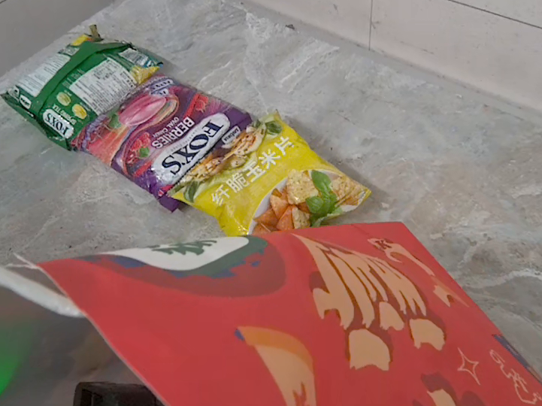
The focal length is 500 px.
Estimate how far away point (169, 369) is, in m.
0.09
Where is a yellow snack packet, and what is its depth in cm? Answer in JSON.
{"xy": [270, 186], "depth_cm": 46.8}
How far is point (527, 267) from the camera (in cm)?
42.5
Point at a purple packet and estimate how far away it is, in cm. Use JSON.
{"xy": [170, 135], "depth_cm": 53.6}
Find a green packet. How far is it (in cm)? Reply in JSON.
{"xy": [89, 76], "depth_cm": 59.1}
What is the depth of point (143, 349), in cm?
9.3
